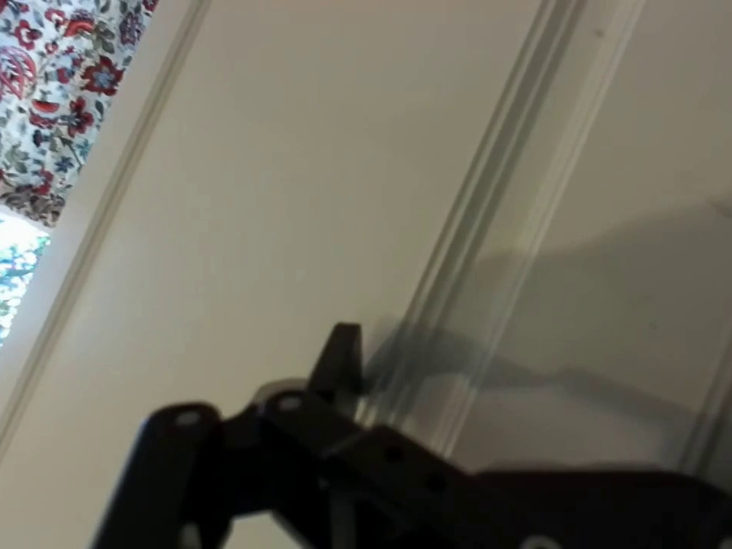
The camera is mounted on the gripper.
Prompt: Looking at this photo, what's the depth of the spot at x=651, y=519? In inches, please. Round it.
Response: About 3 in.

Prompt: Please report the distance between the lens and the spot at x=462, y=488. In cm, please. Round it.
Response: Somewhere near 8 cm.

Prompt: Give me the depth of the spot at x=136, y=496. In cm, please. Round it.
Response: I'd say 9 cm.

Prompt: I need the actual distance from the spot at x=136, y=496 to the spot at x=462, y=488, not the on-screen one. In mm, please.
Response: My estimate is 50 mm.

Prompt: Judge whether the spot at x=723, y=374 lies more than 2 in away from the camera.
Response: yes

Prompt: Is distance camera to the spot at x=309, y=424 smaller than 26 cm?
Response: yes

